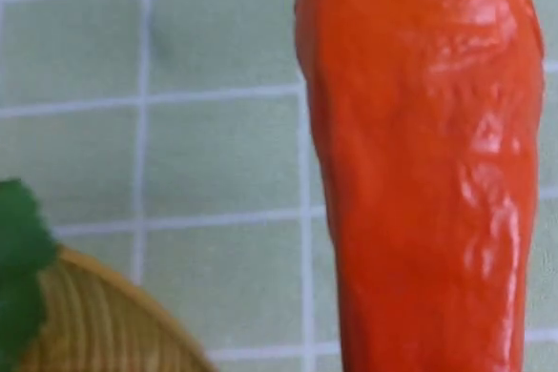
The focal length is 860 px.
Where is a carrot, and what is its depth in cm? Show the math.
Location: (419, 39)
Endpoints: (326, 203), (535, 203)
Apparent size = 535 - 326 = 209 px
Actual size ≈ 2.4 cm
Distance from the camera = focal length · actual size / apparent size = 860 · 2.4 / 209 = 9.9 cm
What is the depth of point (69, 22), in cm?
25.7
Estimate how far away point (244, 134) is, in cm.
24.2
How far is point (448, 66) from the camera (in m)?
0.10
